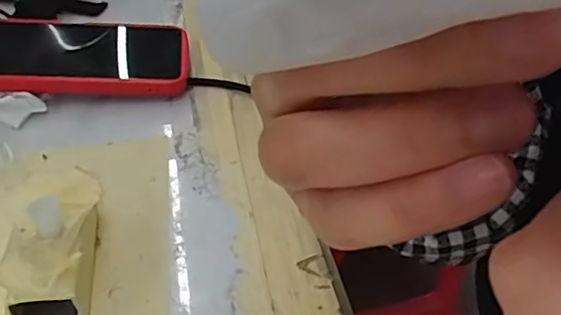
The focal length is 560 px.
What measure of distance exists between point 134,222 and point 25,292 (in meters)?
0.086

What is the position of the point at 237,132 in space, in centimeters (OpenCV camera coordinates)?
(-3.0, -1.7, 38.1)

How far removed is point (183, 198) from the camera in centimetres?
33.7

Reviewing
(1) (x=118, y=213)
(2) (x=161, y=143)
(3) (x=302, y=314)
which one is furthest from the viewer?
(2) (x=161, y=143)

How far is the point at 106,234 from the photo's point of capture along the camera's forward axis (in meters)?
0.313

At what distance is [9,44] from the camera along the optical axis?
1.664ft

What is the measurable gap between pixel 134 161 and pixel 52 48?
9.08 inches

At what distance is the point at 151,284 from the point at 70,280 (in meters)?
0.052

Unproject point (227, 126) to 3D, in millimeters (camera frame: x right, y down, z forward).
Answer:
(-37, -22, 387)

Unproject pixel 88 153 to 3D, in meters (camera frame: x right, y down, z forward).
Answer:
(-0.125, -0.003, 0.360)

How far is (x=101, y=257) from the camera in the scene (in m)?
0.302

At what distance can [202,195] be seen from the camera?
1.116 feet

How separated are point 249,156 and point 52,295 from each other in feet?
0.508

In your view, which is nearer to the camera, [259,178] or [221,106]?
[259,178]

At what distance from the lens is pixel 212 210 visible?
331mm

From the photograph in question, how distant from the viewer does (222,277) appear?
0.297 metres

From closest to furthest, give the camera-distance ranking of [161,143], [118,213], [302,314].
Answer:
1. [302,314]
2. [118,213]
3. [161,143]

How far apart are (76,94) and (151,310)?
0.178 metres

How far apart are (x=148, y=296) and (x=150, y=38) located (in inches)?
9.23

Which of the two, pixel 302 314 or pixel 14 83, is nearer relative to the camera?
pixel 302 314

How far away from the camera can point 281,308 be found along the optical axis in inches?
11.25

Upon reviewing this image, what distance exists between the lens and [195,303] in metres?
0.287

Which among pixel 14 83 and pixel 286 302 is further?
pixel 14 83
